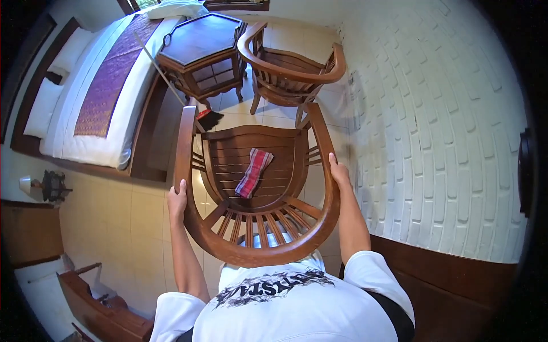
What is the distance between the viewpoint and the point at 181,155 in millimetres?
580

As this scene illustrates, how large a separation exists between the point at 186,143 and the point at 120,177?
2.128 feet

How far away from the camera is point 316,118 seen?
67.2 cm

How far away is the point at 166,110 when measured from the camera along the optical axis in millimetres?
1102

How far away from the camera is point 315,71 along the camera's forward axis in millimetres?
1003

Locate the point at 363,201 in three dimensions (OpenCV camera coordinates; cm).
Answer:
(75.6, 21.6, 113.5)

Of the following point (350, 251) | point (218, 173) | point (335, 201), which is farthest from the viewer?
point (218, 173)

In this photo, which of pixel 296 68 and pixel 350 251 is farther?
pixel 296 68

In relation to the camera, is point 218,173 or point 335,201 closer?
point 335,201

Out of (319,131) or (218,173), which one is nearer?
(319,131)

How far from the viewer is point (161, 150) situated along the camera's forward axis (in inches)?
45.54

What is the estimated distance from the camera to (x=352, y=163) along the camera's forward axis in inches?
52.94

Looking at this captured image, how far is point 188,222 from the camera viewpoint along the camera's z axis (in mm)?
488

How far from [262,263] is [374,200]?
0.938 m

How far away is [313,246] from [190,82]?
3.603ft

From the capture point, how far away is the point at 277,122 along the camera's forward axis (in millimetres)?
1389

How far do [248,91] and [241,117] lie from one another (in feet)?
0.825

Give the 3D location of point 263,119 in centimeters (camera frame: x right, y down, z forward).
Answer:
(1.4, -43.1, 139.4)

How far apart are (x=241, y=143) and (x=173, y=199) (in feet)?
1.693

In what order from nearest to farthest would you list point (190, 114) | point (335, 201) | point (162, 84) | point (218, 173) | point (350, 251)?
point (350, 251) < point (335, 201) < point (190, 114) < point (218, 173) < point (162, 84)

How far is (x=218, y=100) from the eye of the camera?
143.6 cm

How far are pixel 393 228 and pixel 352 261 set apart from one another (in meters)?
0.749

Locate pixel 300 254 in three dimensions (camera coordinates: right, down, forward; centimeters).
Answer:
(12.0, 25.7, 49.3)
